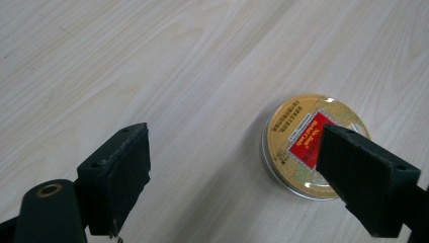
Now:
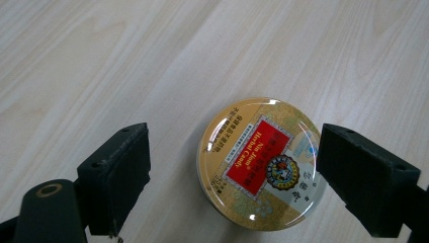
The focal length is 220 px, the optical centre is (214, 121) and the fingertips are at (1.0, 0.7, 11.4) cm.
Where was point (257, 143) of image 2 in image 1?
[314, 129]
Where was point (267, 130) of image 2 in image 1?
[322, 120]
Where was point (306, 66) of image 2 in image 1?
[349, 77]
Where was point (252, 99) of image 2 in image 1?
[310, 95]
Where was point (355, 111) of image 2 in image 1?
[392, 118]
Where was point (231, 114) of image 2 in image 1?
[293, 105]
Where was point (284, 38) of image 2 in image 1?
[332, 54]
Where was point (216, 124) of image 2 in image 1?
[281, 110]
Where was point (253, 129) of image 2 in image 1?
[311, 117]
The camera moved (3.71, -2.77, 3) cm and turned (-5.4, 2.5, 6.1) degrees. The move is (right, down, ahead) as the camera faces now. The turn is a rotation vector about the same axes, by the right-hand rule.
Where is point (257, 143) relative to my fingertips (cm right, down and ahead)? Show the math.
Match in image 1: (314, 129)
Lens distortion: small
Corrected for the turn = (314, 129) rotated by (5.4, -2.5, -6.1) degrees = (302, 98)
Parallax in x = 302 - 257 = 45 px
Pixels from centre = 302 - 214 = 88 px
Depth = (focal length × move right - pixels from centre × move ahead) / parallax = (220 × 3.71 - 88 × 3) / 45 = (816.2 - 264) / 45 = 552.2 / 45 = 12.3 cm
Right of the camera = (x - centre x) × depth / focal length = (257 - 214) × 12.3 / 220 = 2.4 cm
Down from the camera = (y - centre y) × depth / focal length = (143 - 121) × 12.3 / 220 = 1.2 cm
Offset = (right, down, depth) - fingertips = (2.4, 1.2, 12.3) - (1.0, 0.7, 11.4) = (1.4, 0.5, 0.9) cm
Is that point where the fingertips would close? maybe
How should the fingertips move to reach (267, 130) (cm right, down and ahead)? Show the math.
Match in image 1: (322, 120)
Lens distortion: small
Corrected for the turn = (322, 120) rotated by (5.4, -2.5, -6.1) degrees = (309, 89)
Parallax in x = 309 - 267 = 42 px
Pixels from centre = 309 - 214 = 95 px
Depth = (focal length × move right - pixels from centre × move ahead) / parallax = (220 × 3.71 - 95 × 3) / 42 = (816.2 - 285) / 42 = 531.2 / 42 = 12.6 cm
Right of the camera = (x - centre x) × depth / focal length = (267 - 214) × 12.6 / 220 = 3.0 cm
Down from the camera = (y - centre y) × depth / focal length = (130 - 121) × 12.6 / 220 = 0.5 cm
Offset = (right, down, depth) - fingertips = (3.0, 0.5, 12.6) - (1.0, 0.7, 11.4) = (2.0, -0.2, 1.2) cm
Is that point where the fingertips would close? maybe
